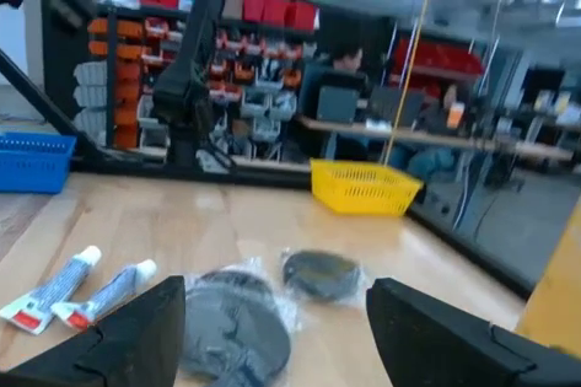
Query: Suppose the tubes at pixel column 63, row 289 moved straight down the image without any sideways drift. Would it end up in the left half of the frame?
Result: yes
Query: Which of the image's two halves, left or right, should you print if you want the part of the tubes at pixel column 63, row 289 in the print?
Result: left
